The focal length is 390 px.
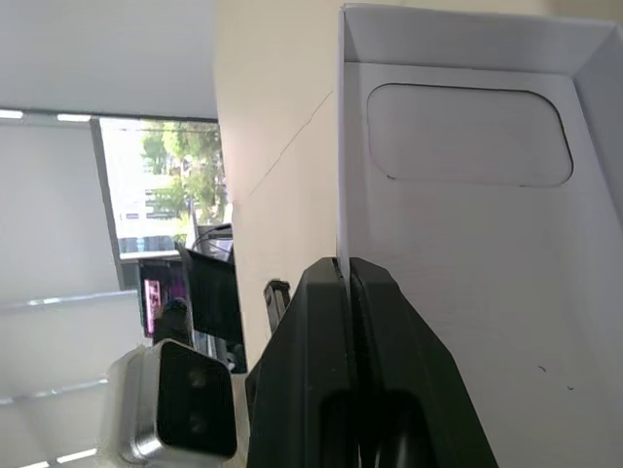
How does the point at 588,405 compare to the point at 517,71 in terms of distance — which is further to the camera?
the point at 517,71

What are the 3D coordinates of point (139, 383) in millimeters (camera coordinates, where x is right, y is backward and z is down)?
(-63, -145, 57)

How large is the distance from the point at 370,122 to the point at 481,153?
0.124 feet

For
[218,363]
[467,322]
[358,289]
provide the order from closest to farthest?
[358,289] < [467,322] < [218,363]

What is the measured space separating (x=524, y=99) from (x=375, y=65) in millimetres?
54

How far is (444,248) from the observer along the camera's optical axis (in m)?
0.113

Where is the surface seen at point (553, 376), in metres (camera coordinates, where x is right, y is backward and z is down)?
(0.066, -0.102, 0.038)

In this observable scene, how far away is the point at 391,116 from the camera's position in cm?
12.8

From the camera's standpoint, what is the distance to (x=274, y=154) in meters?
0.458

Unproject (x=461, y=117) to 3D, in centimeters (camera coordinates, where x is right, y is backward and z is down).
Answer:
(5.3, -13.0, -4.0)

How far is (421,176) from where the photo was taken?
12.1 cm

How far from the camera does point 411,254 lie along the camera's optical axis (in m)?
0.111

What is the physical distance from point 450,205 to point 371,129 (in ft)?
0.116

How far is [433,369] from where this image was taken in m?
0.062

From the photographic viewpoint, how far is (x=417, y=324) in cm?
6.8

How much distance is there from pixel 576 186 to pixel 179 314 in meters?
0.182

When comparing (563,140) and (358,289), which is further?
(563,140)

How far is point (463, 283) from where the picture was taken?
10.9 centimetres

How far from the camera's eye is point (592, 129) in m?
0.128

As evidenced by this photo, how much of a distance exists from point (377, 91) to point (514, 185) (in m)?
0.055

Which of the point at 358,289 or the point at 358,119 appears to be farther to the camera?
the point at 358,119

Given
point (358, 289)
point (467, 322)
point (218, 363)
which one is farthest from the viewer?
point (218, 363)

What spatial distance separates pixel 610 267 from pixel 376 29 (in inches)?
4.04
